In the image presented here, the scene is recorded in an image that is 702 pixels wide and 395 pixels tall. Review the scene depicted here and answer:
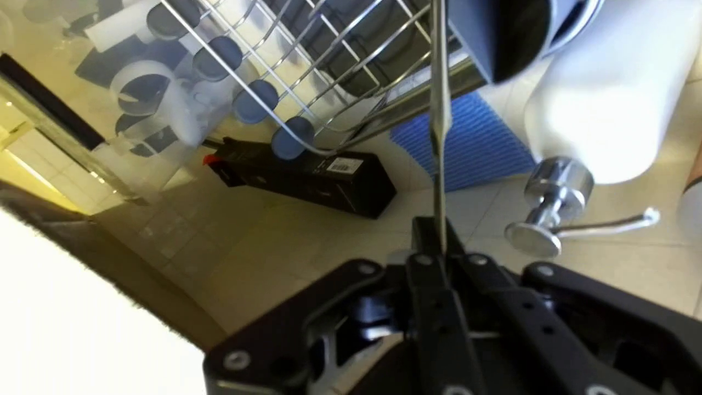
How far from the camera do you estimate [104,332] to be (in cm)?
20.0

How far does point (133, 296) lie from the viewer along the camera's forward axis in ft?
0.699

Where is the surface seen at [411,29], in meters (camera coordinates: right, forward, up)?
(0.051, 0.355, 0.150)

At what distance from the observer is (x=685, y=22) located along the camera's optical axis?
0.243 m

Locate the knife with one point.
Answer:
[441,120]

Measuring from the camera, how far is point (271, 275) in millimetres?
799

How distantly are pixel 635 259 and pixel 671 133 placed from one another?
11.3 cm

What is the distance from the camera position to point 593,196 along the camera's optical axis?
1.258 feet

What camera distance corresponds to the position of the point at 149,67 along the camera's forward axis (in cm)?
57.7

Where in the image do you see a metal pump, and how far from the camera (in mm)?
(554, 202), 215 mm

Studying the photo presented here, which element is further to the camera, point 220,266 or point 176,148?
point 220,266

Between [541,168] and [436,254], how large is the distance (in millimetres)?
129

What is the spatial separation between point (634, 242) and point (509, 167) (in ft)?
0.558

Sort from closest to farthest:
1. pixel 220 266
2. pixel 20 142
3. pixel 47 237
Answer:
pixel 47 237 → pixel 20 142 → pixel 220 266

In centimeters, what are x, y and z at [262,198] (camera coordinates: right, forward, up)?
(-26.4, 116.9, 0.3)

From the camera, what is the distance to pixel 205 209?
110.4 centimetres

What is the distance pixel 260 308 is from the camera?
0.725 meters

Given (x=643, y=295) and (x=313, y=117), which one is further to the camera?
(x=313, y=117)

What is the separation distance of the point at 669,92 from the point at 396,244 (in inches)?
14.86
